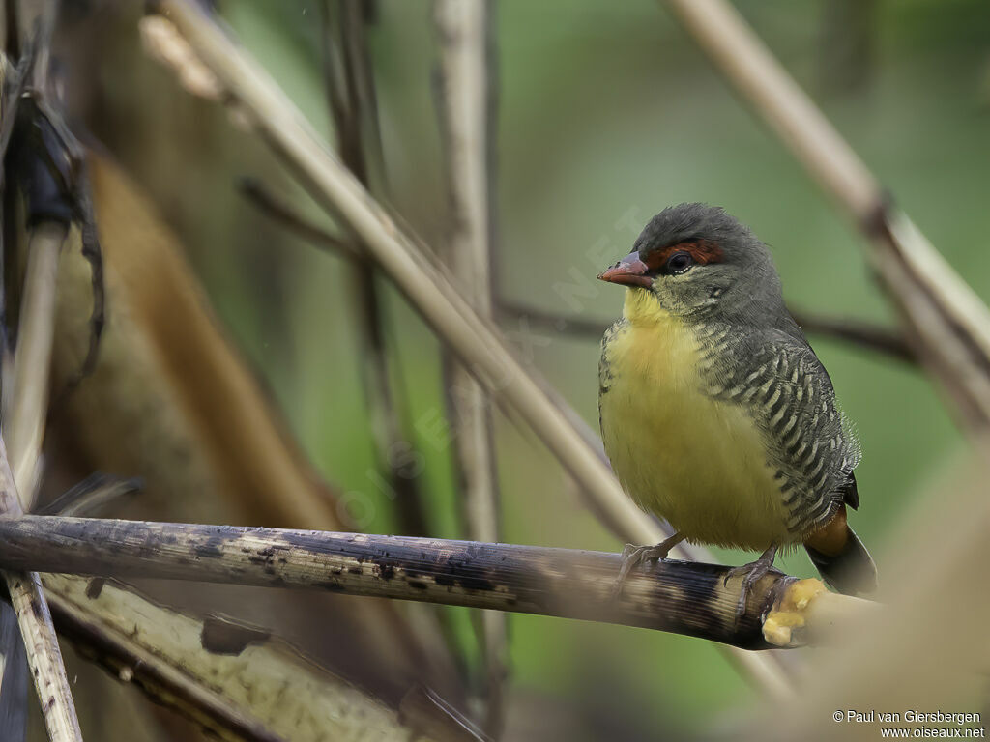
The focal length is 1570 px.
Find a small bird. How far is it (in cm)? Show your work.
Position in the image: (726, 403)
Endpoints: (652, 221), (838, 589)
Size in the image = sqrt((838 - 652)^2 + (589 - 221)^2) = 412 px
Physical size: about 7.3 cm
Depth = focal length * physical size / size in the image = 1570 * 7.3 / 412 = 27.8 cm
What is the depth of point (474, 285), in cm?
31.6
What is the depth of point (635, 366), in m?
0.27
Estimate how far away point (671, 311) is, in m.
0.28
